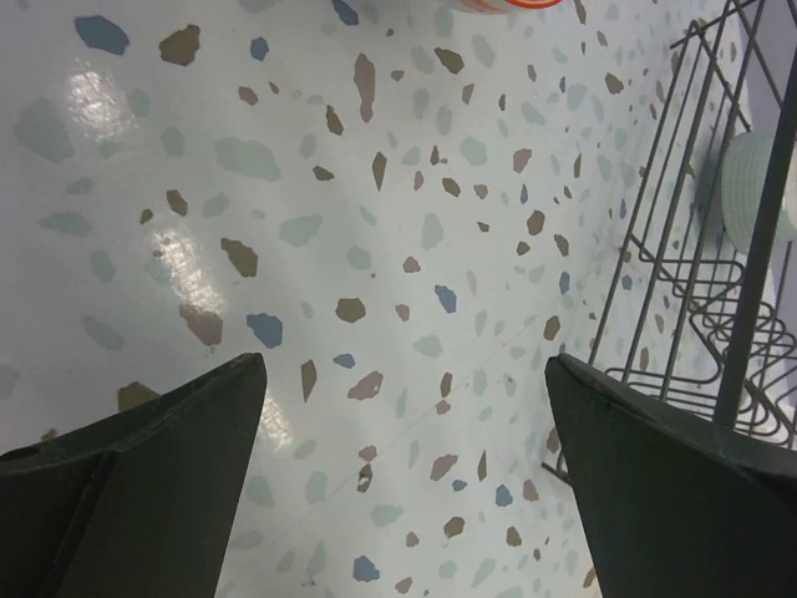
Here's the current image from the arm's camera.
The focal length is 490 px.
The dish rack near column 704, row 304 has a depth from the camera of 44.4 cm.
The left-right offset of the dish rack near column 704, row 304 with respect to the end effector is 27.2 cm to the right.
